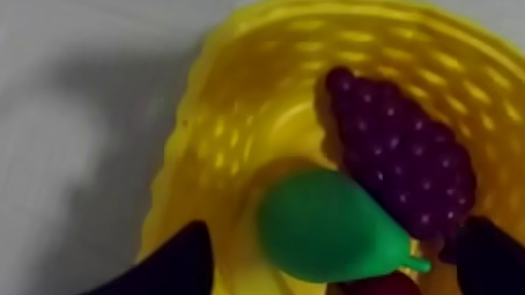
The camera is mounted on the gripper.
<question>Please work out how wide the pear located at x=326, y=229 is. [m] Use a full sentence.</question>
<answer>The real width of the pear located at x=326, y=229 is roughly 0.079 metres.</answer>
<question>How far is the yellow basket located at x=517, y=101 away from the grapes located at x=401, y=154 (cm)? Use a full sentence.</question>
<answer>The distance from the yellow basket located at x=517, y=101 to the grapes located at x=401, y=154 is 7.2 centimetres.</answer>
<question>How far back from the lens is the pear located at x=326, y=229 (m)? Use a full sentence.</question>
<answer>The distance from the camera to the pear located at x=326, y=229 is 0.233 metres.</answer>
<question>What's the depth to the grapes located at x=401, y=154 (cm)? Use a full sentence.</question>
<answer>From where the picture was taken, the grapes located at x=401, y=154 is about 25.1 centimetres away.</answer>
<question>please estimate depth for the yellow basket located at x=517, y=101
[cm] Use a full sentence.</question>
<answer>The camera is separated from the yellow basket located at x=517, y=101 by 22.9 centimetres.</answer>
